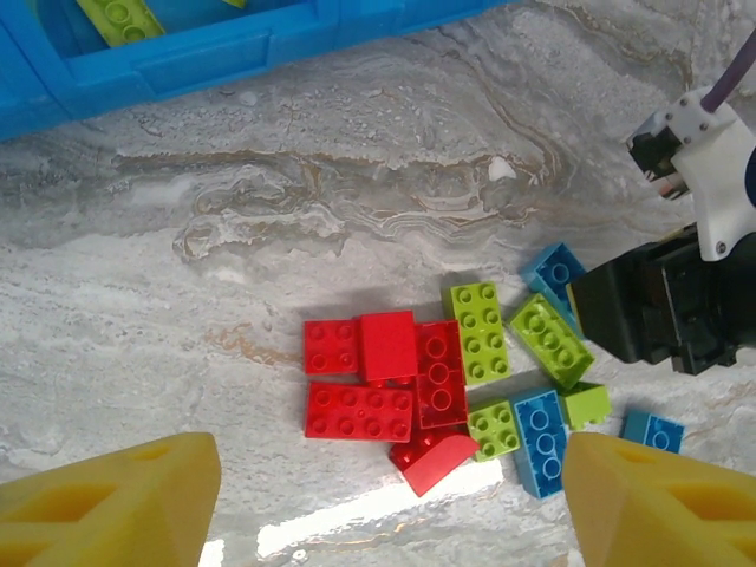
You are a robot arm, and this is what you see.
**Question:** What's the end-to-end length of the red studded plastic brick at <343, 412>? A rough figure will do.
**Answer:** Best guess, 6cm.

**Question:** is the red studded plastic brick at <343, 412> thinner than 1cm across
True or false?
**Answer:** False.

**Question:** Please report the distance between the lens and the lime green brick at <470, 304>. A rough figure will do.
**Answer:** I'd estimate 30cm.

